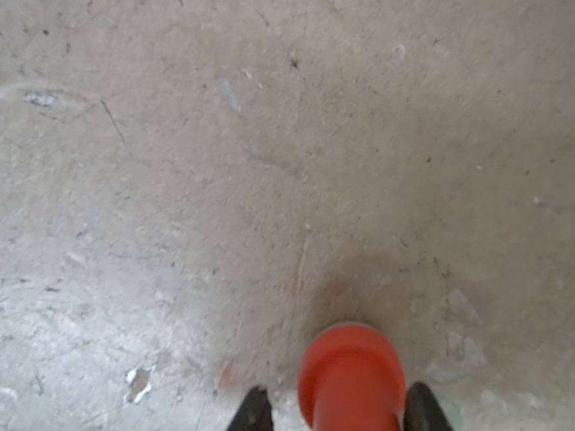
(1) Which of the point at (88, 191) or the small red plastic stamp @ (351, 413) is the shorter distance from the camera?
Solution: the small red plastic stamp @ (351, 413)
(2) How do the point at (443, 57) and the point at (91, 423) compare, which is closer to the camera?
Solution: the point at (443, 57)
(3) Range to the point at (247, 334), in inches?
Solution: ~4.8 inches
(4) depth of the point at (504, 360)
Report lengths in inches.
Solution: ~4.7 inches
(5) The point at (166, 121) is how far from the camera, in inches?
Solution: ~4.3 inches
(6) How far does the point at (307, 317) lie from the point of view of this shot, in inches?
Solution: ~4.7 inches
